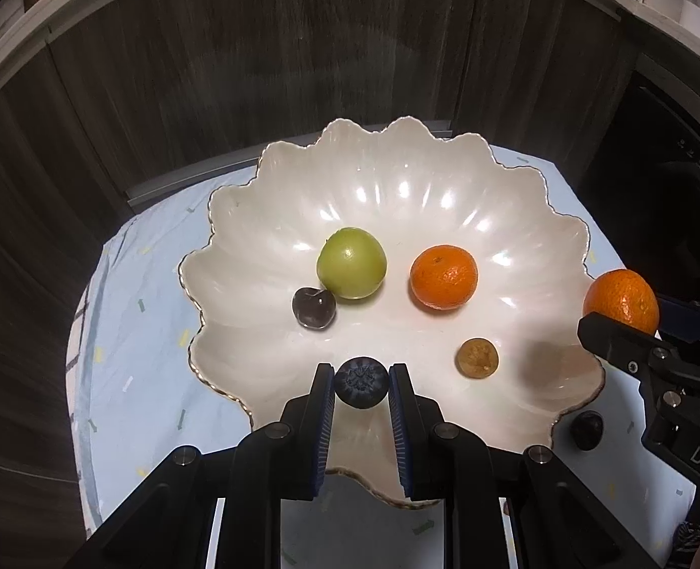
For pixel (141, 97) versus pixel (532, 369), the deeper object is pixel (141, 97).
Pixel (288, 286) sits 23 centimeters from the camera.
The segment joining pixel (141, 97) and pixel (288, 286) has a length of 36 centimeters.
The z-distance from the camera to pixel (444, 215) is 27 centimeters.
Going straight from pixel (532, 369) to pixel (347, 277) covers 14 centimeters.
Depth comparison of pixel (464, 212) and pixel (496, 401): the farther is pixel (464, 212).
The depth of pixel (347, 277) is 20 centimeters.
